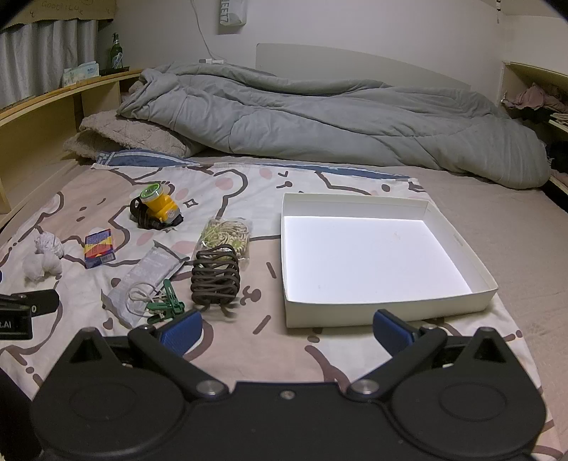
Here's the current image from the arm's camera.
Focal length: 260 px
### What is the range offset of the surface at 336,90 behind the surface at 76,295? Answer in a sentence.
Relative to the camera, the surface at 336,90 is deeper than the surface at 76,295 by 68.5 centimetres.

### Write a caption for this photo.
A robot gripper faces small objects and an empty white tray on a bed.

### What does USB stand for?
Universal Serial Bus

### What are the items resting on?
They are on a patterned cloth spread over a bed.

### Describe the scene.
A black gripper with blue pads reaches toward a bed covered with a patterned cloth. An empty white tray sits on the right, with a loose group of small objects on the left, including a dark brown coil and a yellow and black item with a green top. A rumpled grey duvet lies at the back, with wooden shelving on both sides.

